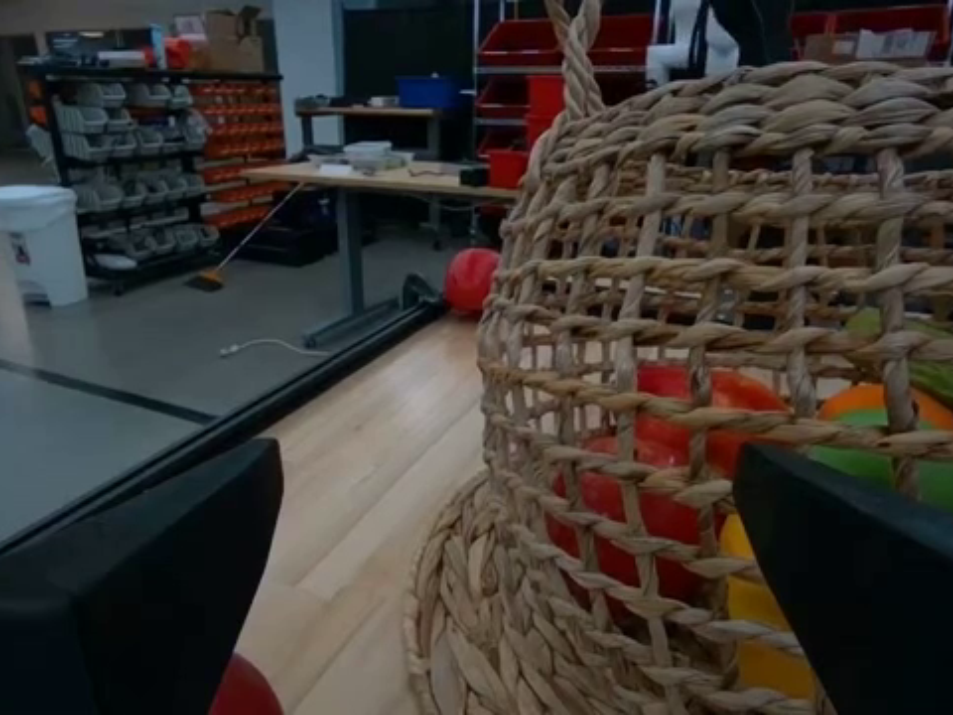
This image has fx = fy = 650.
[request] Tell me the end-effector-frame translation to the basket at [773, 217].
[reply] Right: 7.6 centimeters / up: 3.2 centimeters / forward: 8.5 centimeters.
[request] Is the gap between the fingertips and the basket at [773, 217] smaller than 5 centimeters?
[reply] No.
